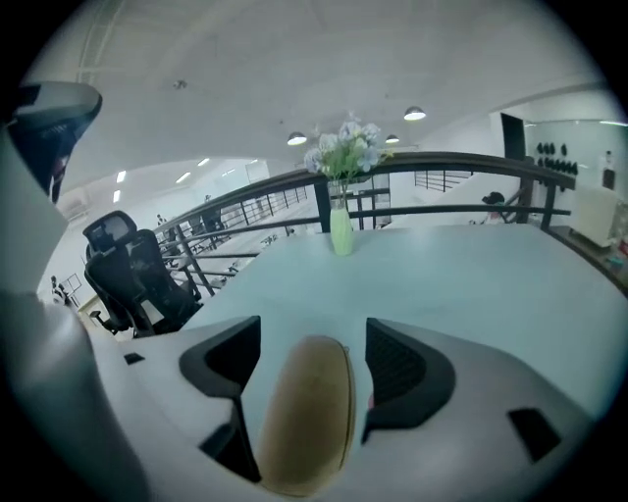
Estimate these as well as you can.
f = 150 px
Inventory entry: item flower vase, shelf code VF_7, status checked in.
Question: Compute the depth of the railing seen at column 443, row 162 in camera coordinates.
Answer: 16.9 in.

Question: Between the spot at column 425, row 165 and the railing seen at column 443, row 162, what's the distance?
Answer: 3.3 in.

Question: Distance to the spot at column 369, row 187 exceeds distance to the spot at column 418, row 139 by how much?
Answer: 90.7 in.

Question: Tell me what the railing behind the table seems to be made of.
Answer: The railing seems to be made of dark painted metal.

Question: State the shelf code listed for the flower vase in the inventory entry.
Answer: The shelf code listed for the flower vase is VF_7.

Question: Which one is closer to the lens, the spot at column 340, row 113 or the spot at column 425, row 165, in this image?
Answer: The spot at column 425, row 165.

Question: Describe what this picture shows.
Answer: A wide-angle view from a gripper shows a tan, rounded object between its jaws above a pale table with a vase of flowers, with a dark railing, an office chair and a bright open indoor space beyond.

